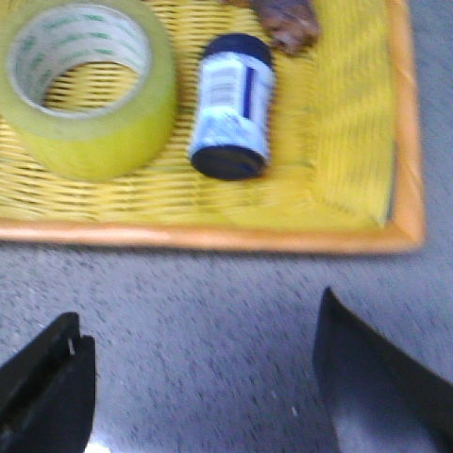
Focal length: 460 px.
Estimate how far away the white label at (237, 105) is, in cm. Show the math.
True span ~ 4.1 cm
Edges: (198, 103), (267, 108)
Span in pixels = sqrt((267 - 198)**2 + (108 - 103)**2) = 69 px
Distance from the camera = focal length * true span / span in pixels = 460 * 4.1 / 69 = 27.3 cm
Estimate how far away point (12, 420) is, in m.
0.072
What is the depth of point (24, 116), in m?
0.258
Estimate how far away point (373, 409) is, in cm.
8.2
